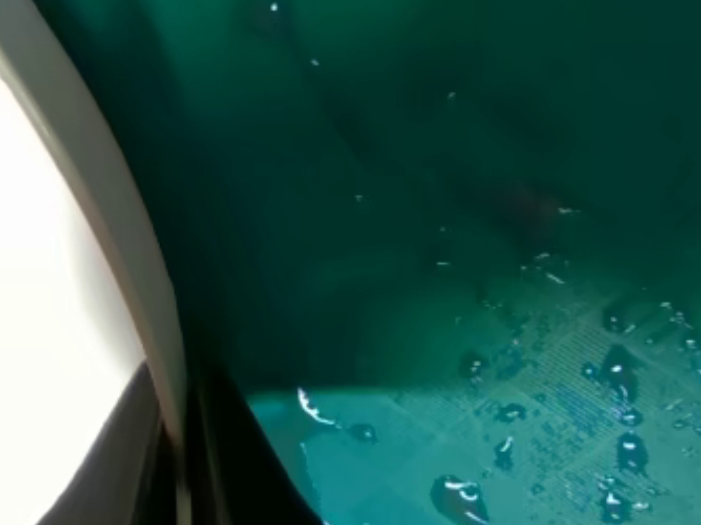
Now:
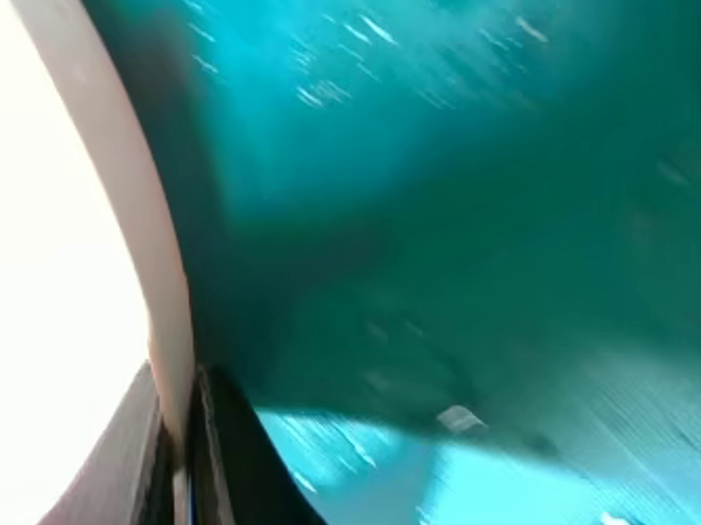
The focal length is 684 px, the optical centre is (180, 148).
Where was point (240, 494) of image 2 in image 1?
on the gripper
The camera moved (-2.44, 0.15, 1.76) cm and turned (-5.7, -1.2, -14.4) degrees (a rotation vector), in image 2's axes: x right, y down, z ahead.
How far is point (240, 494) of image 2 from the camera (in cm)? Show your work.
Match in image 1: it moves with the camera, so can't triangulate
Estimated depth ≈ 5.9 cm
